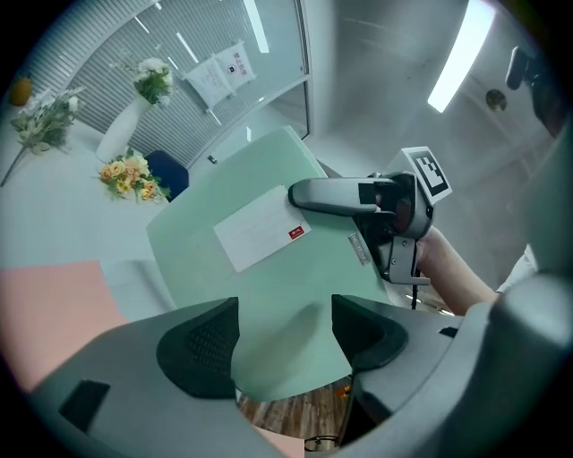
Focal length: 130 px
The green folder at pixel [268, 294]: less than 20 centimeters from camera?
Yep
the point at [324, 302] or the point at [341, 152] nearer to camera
Pretty sure it's the point at [324, 302].
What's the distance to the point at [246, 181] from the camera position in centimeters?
The camera is 13.5 centimeters from the point at [246, 181].
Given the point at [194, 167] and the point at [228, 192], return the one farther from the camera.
It's the point at [194, 167].
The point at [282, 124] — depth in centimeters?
Its depth is about 156.2 centimeters.
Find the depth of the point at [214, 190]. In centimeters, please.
Around 13.8 centimeters.
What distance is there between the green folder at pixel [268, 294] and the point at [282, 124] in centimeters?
Approximately 208.7 centimeters.
